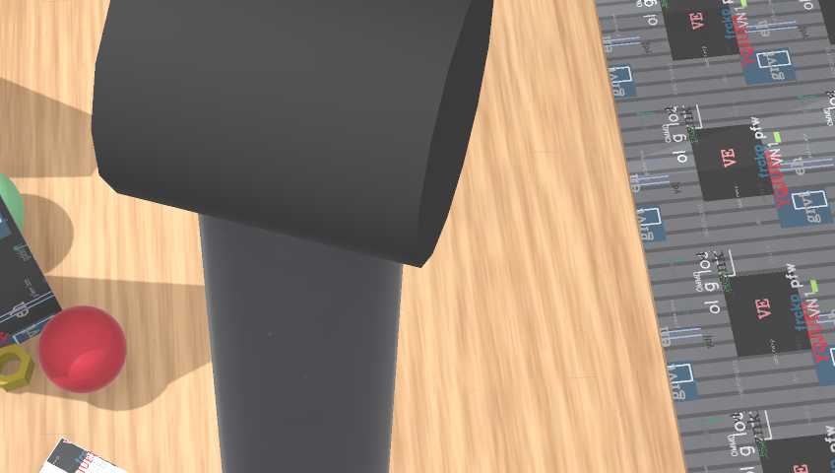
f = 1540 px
Point [18, 209] has a depth from the camera of 102.7 centimetres.
The distance from the camera to the nut seen at [22, 373] is 100.3 centimetres.
The ball seen at [82, 349] lies at roughly 96.7 centimetres from the camera.
The range from the camera to point [0, 309] is 97.8 centimetres.
